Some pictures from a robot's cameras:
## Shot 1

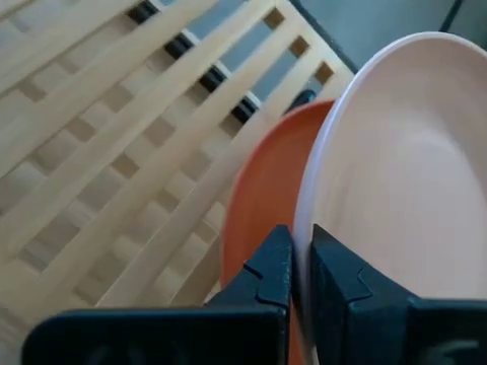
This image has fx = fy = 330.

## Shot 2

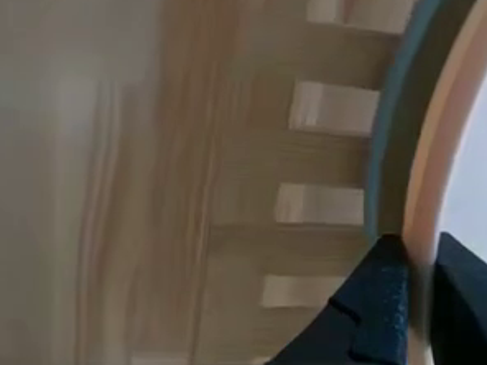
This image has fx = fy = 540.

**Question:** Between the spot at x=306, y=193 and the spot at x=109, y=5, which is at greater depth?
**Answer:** It's the spot at x=109, y=5.

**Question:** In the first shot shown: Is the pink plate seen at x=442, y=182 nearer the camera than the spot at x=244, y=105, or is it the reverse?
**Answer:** The pink plate seen at x=442, y=182, it seems.

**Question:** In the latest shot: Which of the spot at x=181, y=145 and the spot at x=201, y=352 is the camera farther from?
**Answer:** The spot at x=181, y=145 is further.

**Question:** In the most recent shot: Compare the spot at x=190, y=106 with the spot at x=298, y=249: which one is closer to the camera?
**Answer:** The closer one is the spot at x=298, y=249.

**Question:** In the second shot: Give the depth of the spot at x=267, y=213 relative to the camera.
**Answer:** Looks like 5.7 inches.

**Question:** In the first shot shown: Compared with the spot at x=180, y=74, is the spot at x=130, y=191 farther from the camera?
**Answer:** No.

